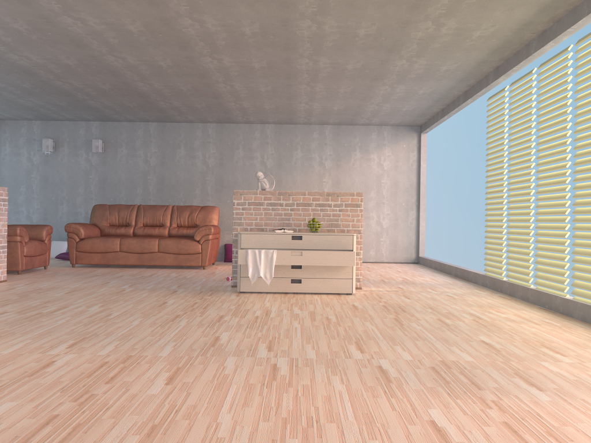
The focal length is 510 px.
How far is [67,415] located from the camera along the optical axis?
74.4 inches

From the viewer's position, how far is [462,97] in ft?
22.5

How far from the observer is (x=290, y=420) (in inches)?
73.7

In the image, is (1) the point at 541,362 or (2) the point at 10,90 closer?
(1) the point at 541,362

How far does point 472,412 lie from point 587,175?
2746mm

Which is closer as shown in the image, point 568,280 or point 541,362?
point 541,362

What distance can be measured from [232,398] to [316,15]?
11.0 ft

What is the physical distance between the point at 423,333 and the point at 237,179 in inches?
248

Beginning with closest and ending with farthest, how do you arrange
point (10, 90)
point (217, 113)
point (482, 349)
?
point (482, 349) → point (10, 90) → point (217, 113)

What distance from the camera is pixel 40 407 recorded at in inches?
77.1

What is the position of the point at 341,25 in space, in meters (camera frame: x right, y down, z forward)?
(0.41, -1.74, 4.54)

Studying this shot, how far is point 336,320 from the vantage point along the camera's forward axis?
3783mm

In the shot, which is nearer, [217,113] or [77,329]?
[77,329]

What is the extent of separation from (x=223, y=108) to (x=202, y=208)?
1629 millimetres

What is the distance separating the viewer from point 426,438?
5.69 feet

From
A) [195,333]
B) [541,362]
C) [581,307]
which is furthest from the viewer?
[581,307]

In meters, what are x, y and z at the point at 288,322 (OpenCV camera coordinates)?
(-0.05, 0.73, 3.67)

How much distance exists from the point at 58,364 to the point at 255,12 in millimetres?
3136

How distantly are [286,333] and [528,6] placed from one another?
319cm

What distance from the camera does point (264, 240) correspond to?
5100mm

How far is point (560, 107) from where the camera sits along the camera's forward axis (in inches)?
170

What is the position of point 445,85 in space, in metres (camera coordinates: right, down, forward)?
(1.90, -1.71, 6.45)

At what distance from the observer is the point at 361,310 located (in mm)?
4250
